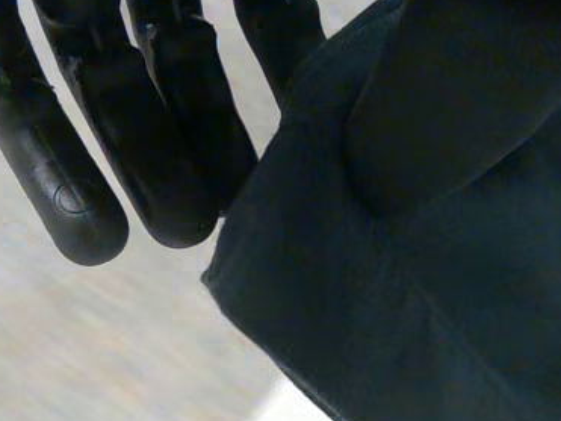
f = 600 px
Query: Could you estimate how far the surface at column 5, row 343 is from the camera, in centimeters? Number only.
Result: 61.1
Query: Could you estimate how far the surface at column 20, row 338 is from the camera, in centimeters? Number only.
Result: 61.5
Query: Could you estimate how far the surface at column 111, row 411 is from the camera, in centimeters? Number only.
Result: 63.3
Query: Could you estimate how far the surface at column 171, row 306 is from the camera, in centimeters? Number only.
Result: 65.4
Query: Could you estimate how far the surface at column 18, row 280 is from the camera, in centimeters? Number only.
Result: 61.8
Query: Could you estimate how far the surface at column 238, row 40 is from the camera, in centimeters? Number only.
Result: 68.7
